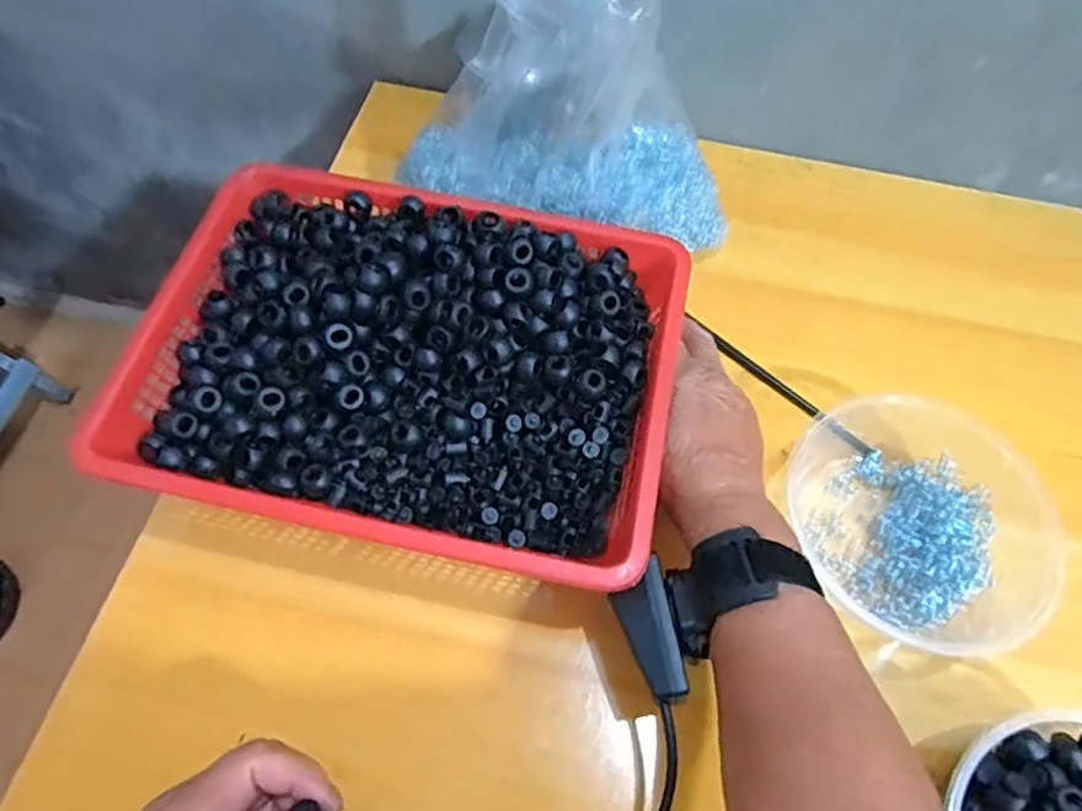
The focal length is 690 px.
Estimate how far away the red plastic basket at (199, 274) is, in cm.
40.9
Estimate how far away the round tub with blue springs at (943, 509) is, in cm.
39.8
